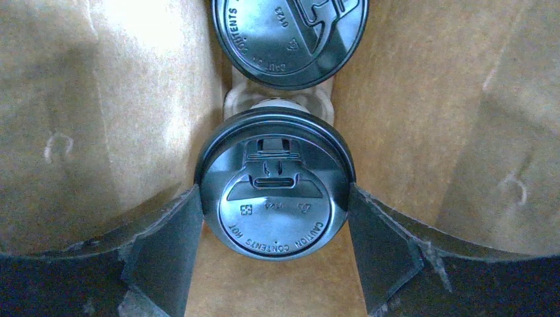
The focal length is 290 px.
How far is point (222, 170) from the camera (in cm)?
13.0
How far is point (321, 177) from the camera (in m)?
0.134
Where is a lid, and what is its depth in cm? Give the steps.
Location: (275, 176)
Endpoints: (254, 257), (292, 109)
Size in pixels = √((292 − 254)² + (257 − 109)²) = 153 px
Physical size ≈ 7.2 cm
Distance = focal length × physical size ÷ size in pixels = 290 × 7.2 ÷ 153 = 13.6 cm
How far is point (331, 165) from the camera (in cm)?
13.3
